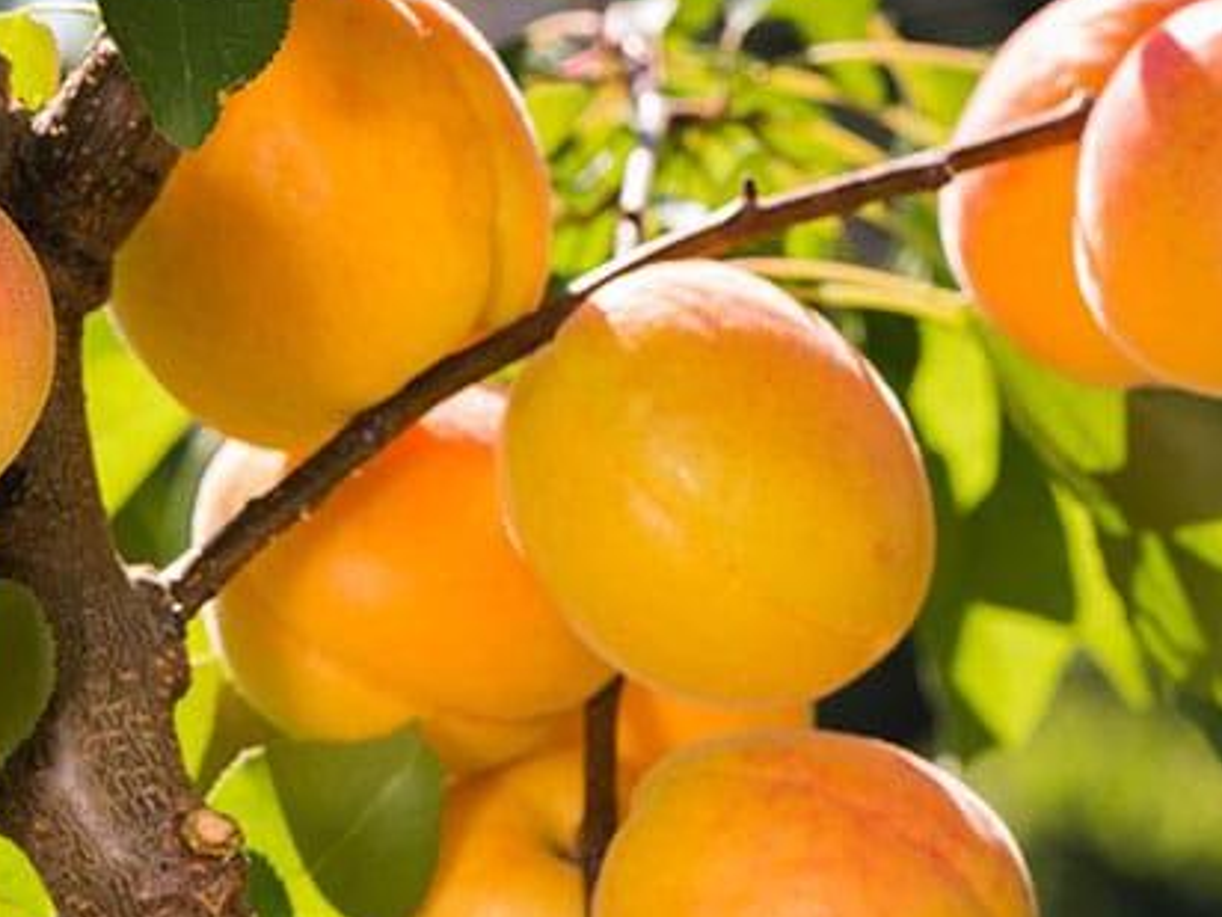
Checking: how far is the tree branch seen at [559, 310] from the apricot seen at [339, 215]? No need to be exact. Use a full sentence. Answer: The direct distance between the tree branch seen at [559, 310] and the apricot seen at [339, 215] works out to 25 mm.
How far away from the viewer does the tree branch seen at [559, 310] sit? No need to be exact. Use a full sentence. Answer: The distance between the camera and the tree branch seen at [559, 310] comes out to 482 mm.
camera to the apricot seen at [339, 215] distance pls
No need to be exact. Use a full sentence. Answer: Relative to the camera, the apricot seen at [339, 215] sits at a depth of 479 mm.
